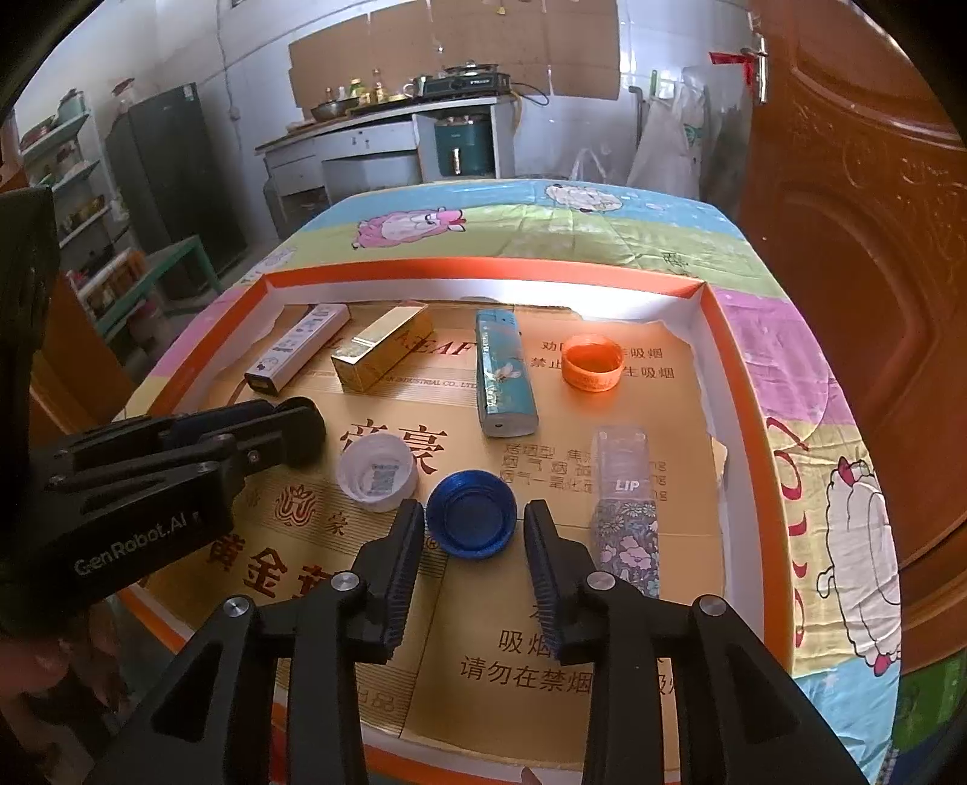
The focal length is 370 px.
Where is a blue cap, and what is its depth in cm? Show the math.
Pixel: (471, 511)
Edge pixels: (471, 470), (471, 558)
Size in the image = 558 - 470 = 88 px
Actual size ≈ 3.0 cm
Distance from the camera = focal length × actual size / size in the image = 370 × 3.0 / 88 = 12.6 cm
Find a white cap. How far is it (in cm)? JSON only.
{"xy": [378, 467], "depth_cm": 13.8}
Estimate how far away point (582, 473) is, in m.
0.139
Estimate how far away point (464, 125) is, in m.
1.219
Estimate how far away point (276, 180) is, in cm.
144.1
